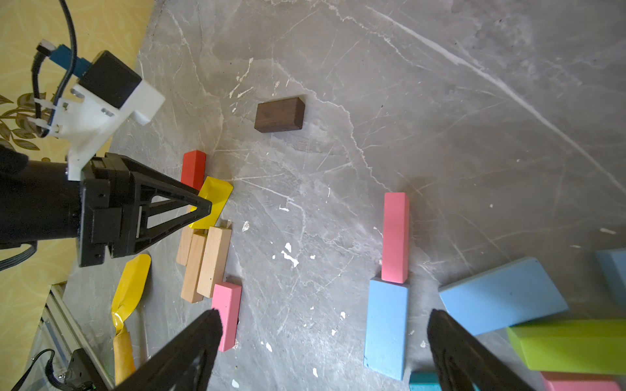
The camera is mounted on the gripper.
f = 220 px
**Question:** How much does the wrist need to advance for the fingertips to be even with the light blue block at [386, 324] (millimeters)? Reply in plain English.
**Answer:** In the gripper's forward direction, the gap from the tips to the light blue block at [386, 324] measures 45 millimeters.

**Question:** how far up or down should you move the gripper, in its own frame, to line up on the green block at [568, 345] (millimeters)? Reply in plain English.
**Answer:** The up/down move of the end effector in its own frame that lines it up with the green block at [568, 345] is 27 millimeters down.

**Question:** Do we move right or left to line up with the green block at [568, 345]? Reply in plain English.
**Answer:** Relative to the gripper, the green block at [568, 345] is on the right.

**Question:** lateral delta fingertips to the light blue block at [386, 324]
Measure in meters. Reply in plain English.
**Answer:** Compared with the fingertips, the light blue block at [386, 324] sits off to the side by 0.049 meters right.

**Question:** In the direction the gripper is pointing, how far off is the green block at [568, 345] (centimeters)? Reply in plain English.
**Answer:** The remaining forward travel before the fingers are even with the green block at [568, 345] is 0.8 centimeters.

